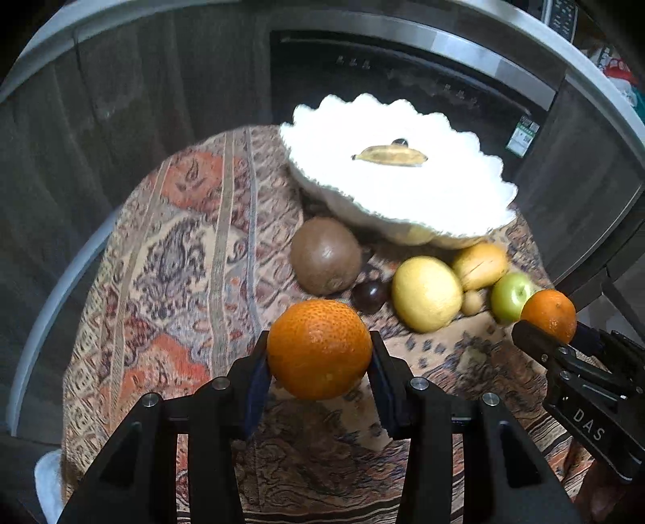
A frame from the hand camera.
Q: How wide is the orange seen at column 319, row 344 from the gripper's point of view? (in millimetres)
A: About 43 mm across.
Q: Is the white scalloped bowl farther from the camera than the dark plum-like fruit seen at column 370, row 293, or is it the other way around?
A: I think the white scalloped bowl.
Q: Could you figure out which of the banana and the orange seen at column 319, row 344 is farther away?
A: I'd go with the banana.
Q: Tell me the width of the dark plum-like fruit seen at column 370, row 293 in the real world. (in millimetres)
A: Close to 30 mm.
